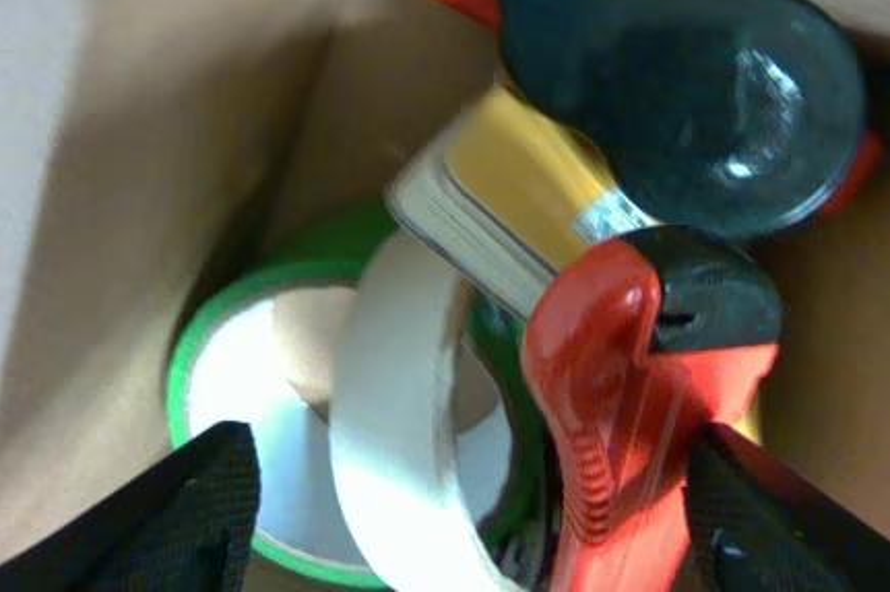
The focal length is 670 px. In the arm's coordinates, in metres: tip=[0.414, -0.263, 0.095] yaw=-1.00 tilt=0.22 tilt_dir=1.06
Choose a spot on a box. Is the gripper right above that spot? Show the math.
Box: at (193, 64)
Where the gripper would land: (472, 382)
Gap right in the picture ≈ -0.051 m
Gap up in the picture ≈ 0.053 m
Picture right, in the arm's axes = (cos(yaw), sin(yaw)) = (cos(-1.00), sin(-1.00)) = (0.540, -0.841)
Picture up, in the arm's axes = (-sin(yaw), cos(yaw)) = (0.841, 0.540)
Move = gap right * picture right + gap up * picture up = -0.051 * (0.540, -0.841) + 0.053 * (0.841, 0.540) = (0.017, 0.072) m
New position = tip + move = (0.414, -0.263) + (0.017, 0.072) = (0.431, -0.191) m
Length of the move = sqrt(0.017^2 + 0.072^2) = 0.074 m
Lined up (within 0.02 m)? 0.074 >= 0.02, so no
